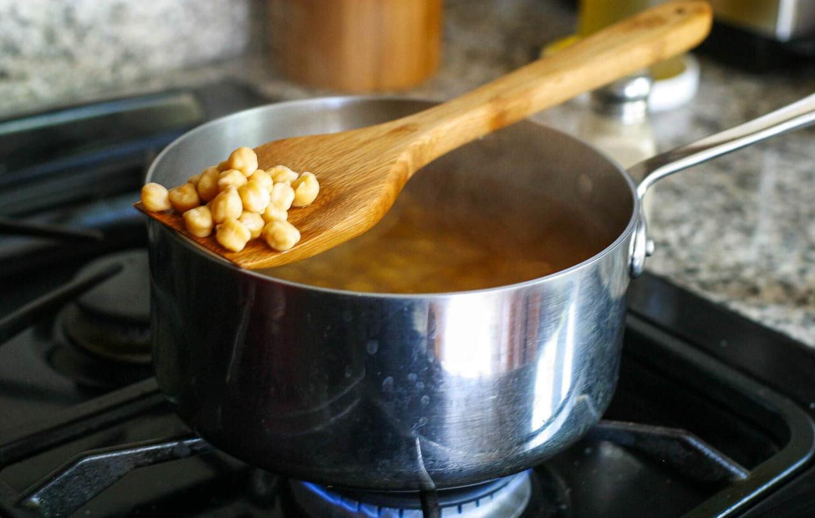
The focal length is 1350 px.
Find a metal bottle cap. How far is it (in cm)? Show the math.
Location: (623, 99)
Edge pixels: (591, 107), (651, 92)
Apparent size = √((651 - 591)² + (107 - 92)²) = 62 px
Real size ≈ 3.1 cm
Depth = focal length · real size / apparent size = 1350 · 3.1 / 62 = 67.5 cm
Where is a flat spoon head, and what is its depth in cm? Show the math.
Location: (338, 201)
Edge pixels: (206, 247), (404, 149)
Apparent size = √((404 - 206)² + (247 - 149)²) = 221 px
Real size ≈ 8.8 cm
Depth = focal length · real size / apparent size = 1350 · 8.8 / 221 = 53.8 cm
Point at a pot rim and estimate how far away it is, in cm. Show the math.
Location: (386, 295)
Edge pixels: (145, 181), (630, 234)
Apparent size = √((630 - 145)² + (234 - 181)²) = 488 px
Real size ≈ 17.4 cm
Depth = focal length · real size / apparent size = 1350 · 17.4 / 488 = 48.1 cm
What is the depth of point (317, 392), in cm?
47.1
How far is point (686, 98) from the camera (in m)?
0.921
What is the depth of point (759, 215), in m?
0.766
